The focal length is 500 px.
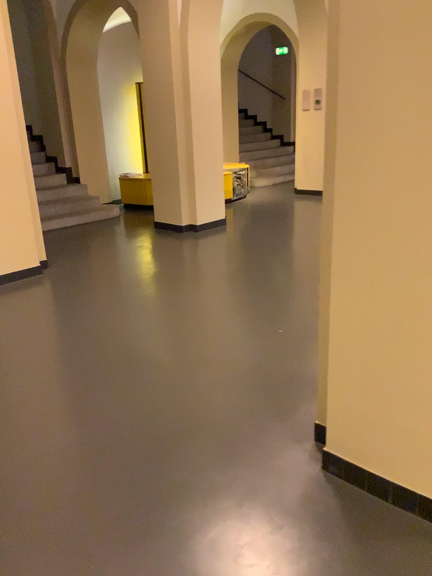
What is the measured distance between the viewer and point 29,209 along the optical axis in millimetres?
4700

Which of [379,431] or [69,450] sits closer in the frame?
[379,431]

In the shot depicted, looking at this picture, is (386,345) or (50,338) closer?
(386,345)

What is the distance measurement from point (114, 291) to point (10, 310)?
2.76ft

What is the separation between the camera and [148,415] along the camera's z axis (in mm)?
2511

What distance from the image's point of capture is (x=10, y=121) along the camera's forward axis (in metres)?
4.37

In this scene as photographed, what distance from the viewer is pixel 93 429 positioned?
2396 millimetres

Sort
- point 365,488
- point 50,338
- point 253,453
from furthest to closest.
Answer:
point 50,338 > point 253,453 > point 365,488

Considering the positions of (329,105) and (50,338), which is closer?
(329,105)

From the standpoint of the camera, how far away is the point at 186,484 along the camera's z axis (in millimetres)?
2021

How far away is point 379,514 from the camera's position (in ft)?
6.00

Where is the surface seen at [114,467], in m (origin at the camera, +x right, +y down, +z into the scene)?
(-0.43, 0.76, 2.13)

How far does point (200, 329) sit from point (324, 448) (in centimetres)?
156

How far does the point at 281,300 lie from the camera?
3.92 metres

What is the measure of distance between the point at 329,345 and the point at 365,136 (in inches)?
33.5

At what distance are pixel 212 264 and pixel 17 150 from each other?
204cm

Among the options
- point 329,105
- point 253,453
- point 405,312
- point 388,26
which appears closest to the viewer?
point 388,26

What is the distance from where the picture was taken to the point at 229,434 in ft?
7.67

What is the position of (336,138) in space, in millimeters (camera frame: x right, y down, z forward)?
(422, -523, 1762)

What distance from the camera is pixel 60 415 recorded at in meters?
2.52

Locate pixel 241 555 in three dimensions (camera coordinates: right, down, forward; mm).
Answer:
(84, 890, 1690)

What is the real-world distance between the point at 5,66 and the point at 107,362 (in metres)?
2.95

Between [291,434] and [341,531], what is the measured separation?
593 millimetres
